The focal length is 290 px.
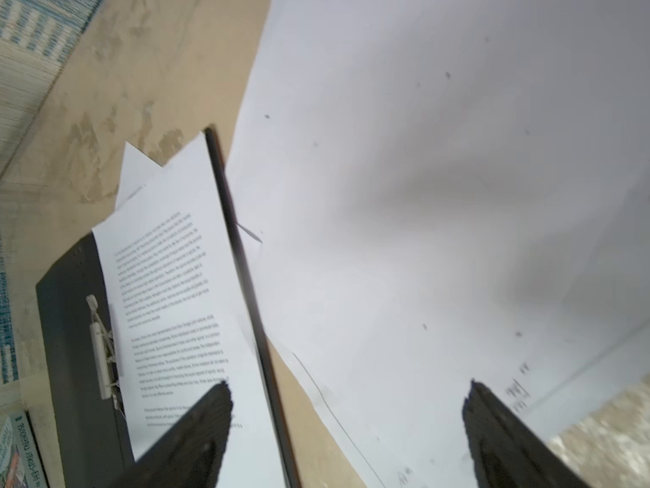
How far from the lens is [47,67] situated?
1.381ft

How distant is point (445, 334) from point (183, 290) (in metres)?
0.212

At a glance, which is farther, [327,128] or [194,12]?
[194,12]

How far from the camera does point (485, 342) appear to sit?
126 mm

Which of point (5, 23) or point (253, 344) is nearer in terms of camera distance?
point (253, 344)

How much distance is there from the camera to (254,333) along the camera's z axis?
0.207 metres

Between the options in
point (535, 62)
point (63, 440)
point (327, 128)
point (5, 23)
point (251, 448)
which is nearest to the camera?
point (535, 62)

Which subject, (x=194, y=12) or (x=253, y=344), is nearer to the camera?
(x=253, y=344)

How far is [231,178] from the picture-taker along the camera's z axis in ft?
0.709

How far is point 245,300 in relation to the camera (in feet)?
0.684

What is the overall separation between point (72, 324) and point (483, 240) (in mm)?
497

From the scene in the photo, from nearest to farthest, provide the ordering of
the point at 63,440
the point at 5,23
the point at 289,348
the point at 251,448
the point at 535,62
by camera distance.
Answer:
1. the point at 535,62
2. the point at 289,348
3. the point at 251,448
4. the point at 5,23
5. the point at 63,440

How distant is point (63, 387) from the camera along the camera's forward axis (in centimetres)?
43.9

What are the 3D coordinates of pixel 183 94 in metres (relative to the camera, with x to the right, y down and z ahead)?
(-0.116, -0.115, 0.246)

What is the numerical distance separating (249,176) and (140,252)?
157mm

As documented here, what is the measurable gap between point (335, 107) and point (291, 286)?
105mm

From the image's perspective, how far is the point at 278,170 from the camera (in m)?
0.190

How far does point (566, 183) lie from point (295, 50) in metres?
0.161

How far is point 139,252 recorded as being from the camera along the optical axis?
28.9 centimetres

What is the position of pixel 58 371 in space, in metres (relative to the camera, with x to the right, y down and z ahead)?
(-0.379, 0.170, 0.448)

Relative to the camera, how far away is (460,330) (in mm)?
131

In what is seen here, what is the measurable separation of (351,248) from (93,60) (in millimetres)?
378

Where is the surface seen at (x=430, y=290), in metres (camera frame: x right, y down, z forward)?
(0.052, 0.021, 0.138)
